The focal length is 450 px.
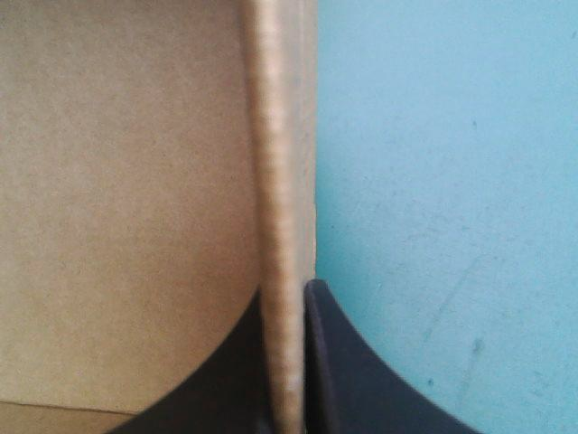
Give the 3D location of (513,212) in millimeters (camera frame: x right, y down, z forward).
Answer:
(148, 10, 296)

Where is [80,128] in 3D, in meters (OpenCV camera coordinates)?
(-0.082, -0.027, 0.179)

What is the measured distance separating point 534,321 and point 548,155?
4.27 inches

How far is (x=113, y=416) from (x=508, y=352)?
23.9cm

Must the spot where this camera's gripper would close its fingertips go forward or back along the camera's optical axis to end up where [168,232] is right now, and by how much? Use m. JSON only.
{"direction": "forward", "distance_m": 0.055}

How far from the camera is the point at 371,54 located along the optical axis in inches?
12.10

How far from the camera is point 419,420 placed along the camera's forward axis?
6.2cm

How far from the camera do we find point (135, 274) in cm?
18.3

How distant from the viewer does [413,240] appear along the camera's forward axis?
300 millimetres

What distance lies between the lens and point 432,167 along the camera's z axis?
0.301m

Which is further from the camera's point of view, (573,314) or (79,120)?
(573,314)

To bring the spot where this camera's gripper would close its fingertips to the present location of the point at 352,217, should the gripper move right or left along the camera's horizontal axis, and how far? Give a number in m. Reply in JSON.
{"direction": "right", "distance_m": 0.043}

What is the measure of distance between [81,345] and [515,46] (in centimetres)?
30.9

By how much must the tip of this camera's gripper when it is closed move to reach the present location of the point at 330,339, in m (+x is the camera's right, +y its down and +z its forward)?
(0.007, -0.004, -0.034)

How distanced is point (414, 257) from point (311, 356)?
0.226 meters

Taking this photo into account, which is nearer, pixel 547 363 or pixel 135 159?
pixel 135 159

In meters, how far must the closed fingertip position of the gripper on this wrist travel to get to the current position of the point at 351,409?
0.058

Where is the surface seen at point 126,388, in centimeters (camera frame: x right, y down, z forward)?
(-6.8, 8.2, 19.2)

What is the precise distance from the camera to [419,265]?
299mm

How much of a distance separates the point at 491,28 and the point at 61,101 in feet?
0.880

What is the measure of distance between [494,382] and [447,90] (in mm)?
193

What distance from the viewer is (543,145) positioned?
11.66 inches

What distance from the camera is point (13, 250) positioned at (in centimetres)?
18.9

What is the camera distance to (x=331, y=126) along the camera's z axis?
1.009 ft

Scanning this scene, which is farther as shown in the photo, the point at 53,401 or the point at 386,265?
the point at 386,265
